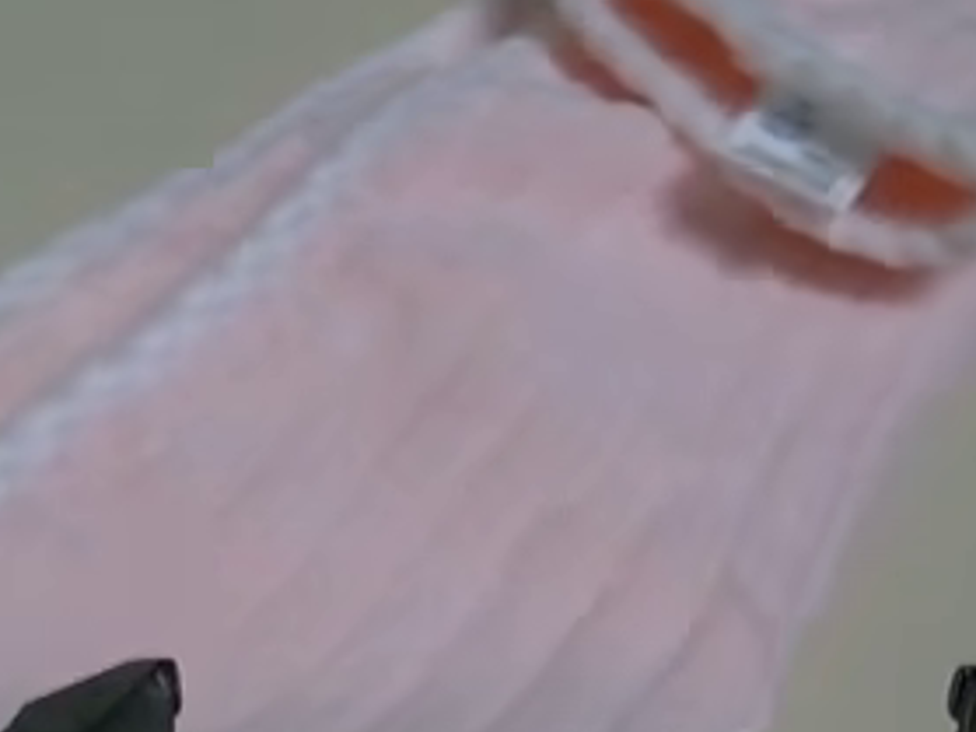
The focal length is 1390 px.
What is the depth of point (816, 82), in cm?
24.4
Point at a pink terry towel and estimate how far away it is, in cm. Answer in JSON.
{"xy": [463, 418], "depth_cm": 21.4}
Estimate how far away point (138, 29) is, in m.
0.260
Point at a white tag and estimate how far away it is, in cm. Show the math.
Position in the image: (781, 141)
Opposite edges: (741, 116), (867, 184)
Span in the image = √((867 − 741)² + (184 − 116)²) = 143 px
True span ≈ 2.6 cm
Depth = focal length × true span / span in the image = 1390 × 2.6 / 143 = 25.3 cm
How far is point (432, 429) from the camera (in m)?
0.212
